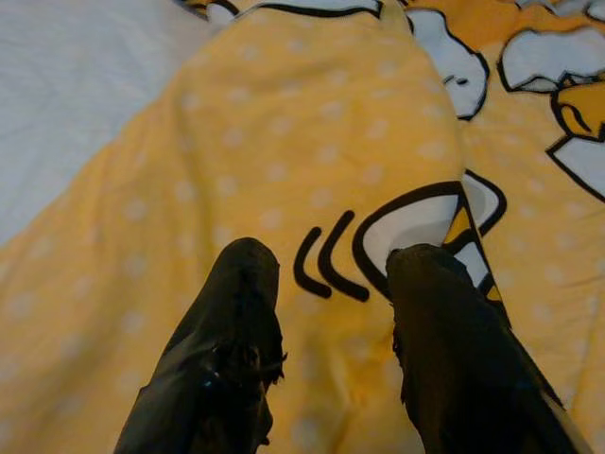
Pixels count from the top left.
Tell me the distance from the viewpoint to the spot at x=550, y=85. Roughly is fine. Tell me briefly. Maybe 12 in.
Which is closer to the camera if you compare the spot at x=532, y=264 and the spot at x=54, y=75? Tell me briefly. The spot at x=532, y=264 is closer.
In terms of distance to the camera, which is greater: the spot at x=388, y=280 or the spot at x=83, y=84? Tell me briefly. That would be the spot at x=83, y=84.
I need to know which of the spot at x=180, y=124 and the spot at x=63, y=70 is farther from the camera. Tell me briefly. The spot at x=63, y=70 sits farther back.
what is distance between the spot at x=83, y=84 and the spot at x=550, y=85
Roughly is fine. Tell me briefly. They're about 15 in apart.
